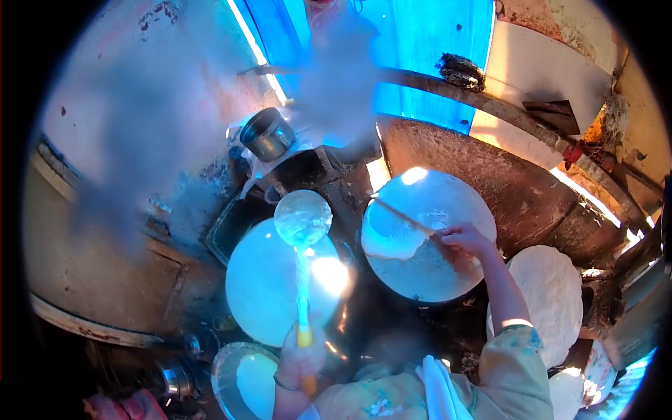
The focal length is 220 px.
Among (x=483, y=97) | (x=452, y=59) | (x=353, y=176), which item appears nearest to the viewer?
(x=452, y=59)

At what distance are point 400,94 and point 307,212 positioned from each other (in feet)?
1.769

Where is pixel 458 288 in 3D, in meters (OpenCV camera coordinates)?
(0.263, 0.160, 0.464)

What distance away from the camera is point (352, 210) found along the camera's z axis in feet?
2.905

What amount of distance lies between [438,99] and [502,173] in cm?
33.3

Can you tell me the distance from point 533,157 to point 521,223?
1.178 ft

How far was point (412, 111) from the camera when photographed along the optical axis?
669mm

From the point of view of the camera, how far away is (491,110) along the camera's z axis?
40.7 cm

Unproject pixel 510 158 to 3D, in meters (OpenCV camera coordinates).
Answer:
(0.507, -0.208, 0.524)

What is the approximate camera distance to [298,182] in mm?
702

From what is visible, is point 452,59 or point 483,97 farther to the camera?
point 483,97

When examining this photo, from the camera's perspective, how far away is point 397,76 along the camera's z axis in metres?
0.502

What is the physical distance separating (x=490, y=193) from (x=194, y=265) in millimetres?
1487

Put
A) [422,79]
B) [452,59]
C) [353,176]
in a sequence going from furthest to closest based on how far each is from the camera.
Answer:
[353,176]
[422,79]
[452,59]

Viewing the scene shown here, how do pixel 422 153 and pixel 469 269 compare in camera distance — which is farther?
pixel 422 153

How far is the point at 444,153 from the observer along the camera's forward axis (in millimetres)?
718

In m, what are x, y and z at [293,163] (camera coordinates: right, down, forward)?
(-0.192, -0.200, 0.684)

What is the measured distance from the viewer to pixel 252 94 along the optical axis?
0.817 metres

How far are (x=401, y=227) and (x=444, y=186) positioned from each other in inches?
7.04

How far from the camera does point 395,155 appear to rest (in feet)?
3.045

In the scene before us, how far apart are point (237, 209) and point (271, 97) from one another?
0.596 meters

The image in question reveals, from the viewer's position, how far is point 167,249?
0.758m
